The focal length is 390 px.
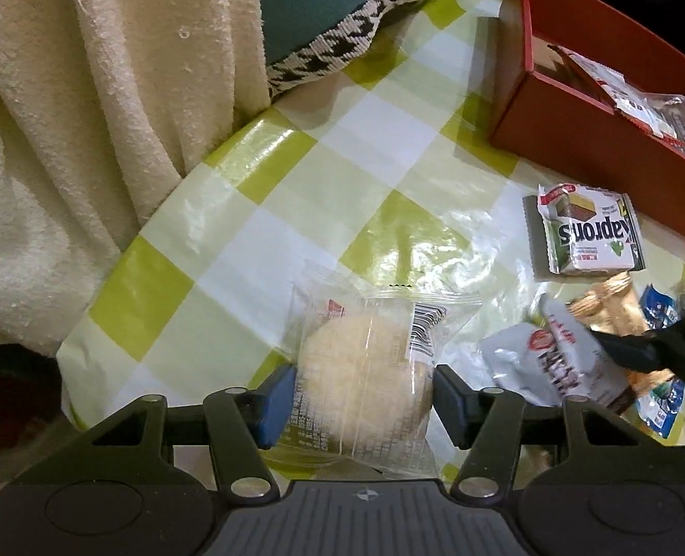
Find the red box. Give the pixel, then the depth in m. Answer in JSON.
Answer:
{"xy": [621, 142], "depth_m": 0.181}

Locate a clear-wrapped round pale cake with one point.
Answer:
(368, 380)

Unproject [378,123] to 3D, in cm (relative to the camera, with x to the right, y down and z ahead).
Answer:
(2.3, -10.0, 23.5)

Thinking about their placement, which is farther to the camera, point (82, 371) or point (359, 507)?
point (82, 371)

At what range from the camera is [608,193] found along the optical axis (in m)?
0.21

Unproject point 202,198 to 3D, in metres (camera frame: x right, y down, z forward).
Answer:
(-0.082, -0.046, 0.212)

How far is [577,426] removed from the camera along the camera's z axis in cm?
7.2

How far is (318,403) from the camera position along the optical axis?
0.14 m

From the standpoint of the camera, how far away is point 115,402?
7.15 inches

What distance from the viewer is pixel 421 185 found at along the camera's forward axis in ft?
0.73

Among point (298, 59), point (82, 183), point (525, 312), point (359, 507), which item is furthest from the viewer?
point (525, 312)

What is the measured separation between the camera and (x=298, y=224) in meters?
0.21

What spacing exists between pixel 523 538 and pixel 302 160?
21.7cm

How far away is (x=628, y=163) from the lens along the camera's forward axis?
0.19 metres

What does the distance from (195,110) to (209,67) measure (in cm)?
2.7

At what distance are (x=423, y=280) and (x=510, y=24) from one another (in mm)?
216

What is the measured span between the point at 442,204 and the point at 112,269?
0.20m

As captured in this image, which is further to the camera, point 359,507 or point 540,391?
point 540,391

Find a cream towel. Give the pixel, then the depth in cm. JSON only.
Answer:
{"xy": [84, 116], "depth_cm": 13.5}

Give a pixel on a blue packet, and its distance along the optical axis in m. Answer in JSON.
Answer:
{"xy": [660, 310], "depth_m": 0.196}

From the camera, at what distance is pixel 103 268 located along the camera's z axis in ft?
0.66
